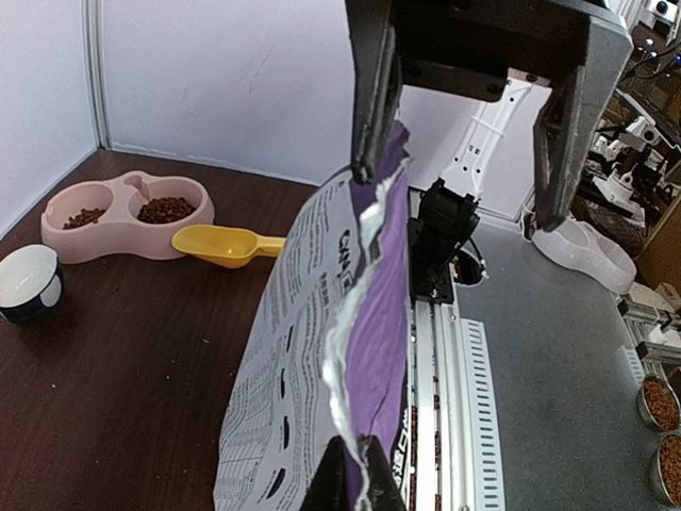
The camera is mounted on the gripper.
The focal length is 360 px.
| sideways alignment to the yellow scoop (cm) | 17.1 left |
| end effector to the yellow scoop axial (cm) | 38.0 |
